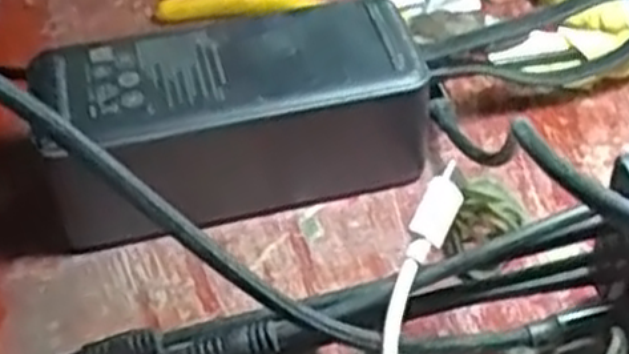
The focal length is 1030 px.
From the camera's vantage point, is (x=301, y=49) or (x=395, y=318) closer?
(x=395, y=318)

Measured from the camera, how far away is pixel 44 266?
14.45 inches

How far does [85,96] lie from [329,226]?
0.095 metres

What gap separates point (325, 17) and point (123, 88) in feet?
0.256

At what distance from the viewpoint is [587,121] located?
40.6 centimetres

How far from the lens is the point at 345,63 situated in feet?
1.179

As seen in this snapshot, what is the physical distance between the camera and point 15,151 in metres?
0.397

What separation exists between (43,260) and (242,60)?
0.098 meters

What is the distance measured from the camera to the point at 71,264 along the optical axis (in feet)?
1.205

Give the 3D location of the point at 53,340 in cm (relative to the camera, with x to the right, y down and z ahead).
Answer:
(-8.3, 5.2, 34.3)

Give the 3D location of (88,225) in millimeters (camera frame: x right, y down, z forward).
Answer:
(-78, 17, 369)

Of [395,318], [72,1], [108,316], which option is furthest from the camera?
[72,1]

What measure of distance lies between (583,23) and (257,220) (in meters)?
0.174

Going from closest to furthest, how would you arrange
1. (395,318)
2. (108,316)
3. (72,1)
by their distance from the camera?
(395,318)
(108,316)
(72,1)

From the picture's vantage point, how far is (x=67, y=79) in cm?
35.8

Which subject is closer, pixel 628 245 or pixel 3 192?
pixel 628 245

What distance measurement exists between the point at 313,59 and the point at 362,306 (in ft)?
0.344

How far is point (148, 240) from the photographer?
1.215ft

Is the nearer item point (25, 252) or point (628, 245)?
point (628, 245)

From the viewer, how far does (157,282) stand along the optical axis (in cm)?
35.9

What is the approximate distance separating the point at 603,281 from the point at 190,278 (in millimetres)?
138

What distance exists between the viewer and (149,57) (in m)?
0.364

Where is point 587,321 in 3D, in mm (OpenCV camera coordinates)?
(83, 44, 309)
